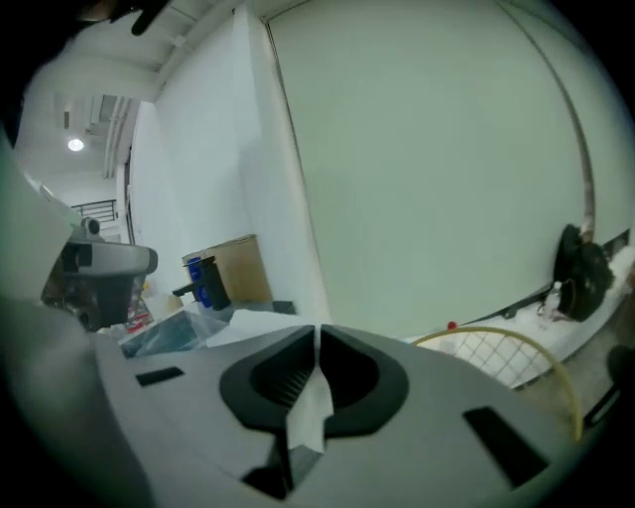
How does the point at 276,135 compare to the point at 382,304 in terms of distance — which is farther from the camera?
the point at 382,304

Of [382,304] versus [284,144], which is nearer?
[284,144]

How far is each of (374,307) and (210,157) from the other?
2.815 feet

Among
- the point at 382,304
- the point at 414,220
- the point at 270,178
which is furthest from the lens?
the point at 382,304

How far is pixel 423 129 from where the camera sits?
337 millimetres

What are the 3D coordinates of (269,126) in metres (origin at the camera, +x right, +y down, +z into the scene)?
(-0.151, -0.388, 0.372)

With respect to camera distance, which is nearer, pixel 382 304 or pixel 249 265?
pixel 249 265

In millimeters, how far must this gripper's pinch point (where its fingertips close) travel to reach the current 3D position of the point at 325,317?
488

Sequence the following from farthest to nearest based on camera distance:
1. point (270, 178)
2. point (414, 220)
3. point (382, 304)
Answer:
point (382, 304), point (414, 220), point (270, 178)

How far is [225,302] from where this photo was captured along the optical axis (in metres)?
0.428

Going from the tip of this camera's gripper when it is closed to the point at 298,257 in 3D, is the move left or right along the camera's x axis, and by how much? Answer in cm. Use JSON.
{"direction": "left", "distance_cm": 5.4}

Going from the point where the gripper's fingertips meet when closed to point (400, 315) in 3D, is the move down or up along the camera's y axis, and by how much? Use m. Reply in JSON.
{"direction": "down", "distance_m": 0.188}

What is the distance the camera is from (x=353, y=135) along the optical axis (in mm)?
413

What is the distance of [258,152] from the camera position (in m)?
0.354

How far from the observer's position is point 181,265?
708mm

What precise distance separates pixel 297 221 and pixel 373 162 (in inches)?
12.30

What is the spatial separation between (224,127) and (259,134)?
0.231 meters

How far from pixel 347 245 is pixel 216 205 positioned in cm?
50.4

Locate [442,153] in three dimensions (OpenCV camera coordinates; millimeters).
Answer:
(392, -311, 339)

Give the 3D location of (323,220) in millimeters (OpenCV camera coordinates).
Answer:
(20, -106, 510)

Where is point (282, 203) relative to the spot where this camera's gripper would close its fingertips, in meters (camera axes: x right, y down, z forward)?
(-0.095, -0.188, 0.300)

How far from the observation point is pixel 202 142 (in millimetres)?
454

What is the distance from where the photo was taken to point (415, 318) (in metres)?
0.483

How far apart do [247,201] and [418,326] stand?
752 mm

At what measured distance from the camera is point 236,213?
456 mm

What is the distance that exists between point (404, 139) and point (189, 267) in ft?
2.708

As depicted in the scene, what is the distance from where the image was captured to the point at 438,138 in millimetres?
329
